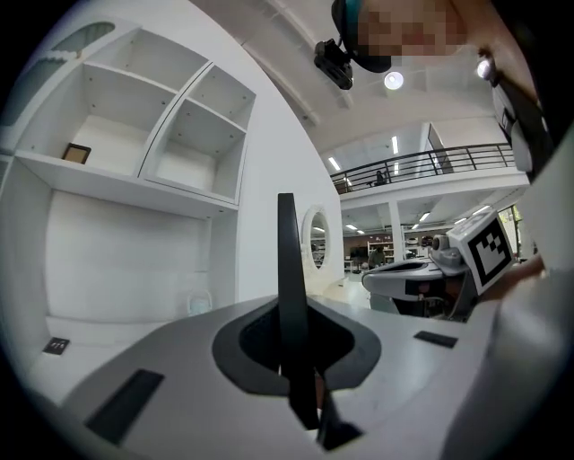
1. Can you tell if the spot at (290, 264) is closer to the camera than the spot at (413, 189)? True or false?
true
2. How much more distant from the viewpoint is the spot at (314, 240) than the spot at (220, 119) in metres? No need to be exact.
1.1
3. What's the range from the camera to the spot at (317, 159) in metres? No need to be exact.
1.6
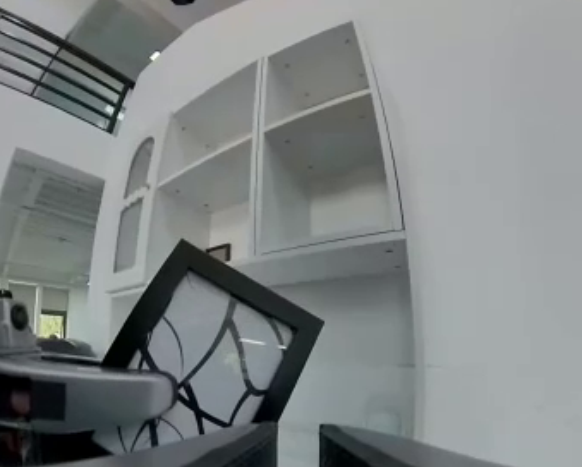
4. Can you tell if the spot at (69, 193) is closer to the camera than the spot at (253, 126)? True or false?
false
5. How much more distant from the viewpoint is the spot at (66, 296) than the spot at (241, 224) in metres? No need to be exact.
2.4
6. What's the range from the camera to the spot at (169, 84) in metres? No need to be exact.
1.7
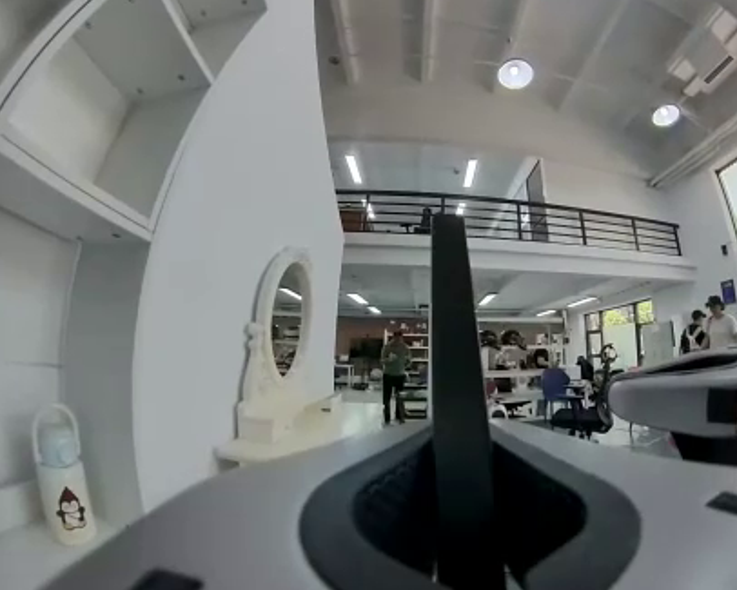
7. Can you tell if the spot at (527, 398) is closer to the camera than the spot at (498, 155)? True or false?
true
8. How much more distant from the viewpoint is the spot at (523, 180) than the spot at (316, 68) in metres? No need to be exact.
3.3
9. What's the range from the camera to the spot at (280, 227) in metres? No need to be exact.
1.3
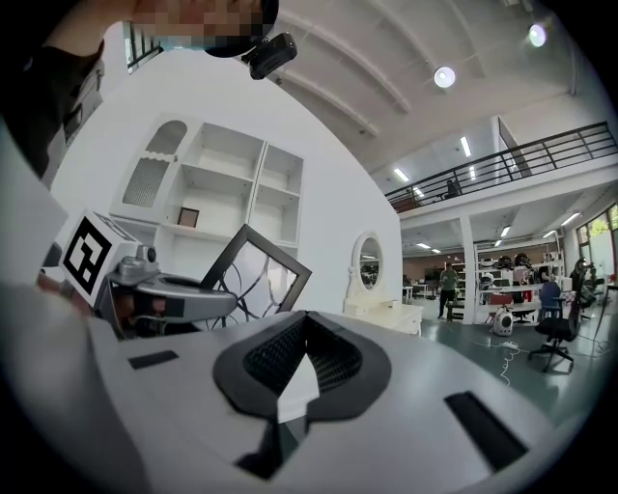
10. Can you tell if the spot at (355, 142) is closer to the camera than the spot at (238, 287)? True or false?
false
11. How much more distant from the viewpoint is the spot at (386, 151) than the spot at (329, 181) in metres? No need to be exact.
2.6
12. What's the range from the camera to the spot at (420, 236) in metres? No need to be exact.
4.3
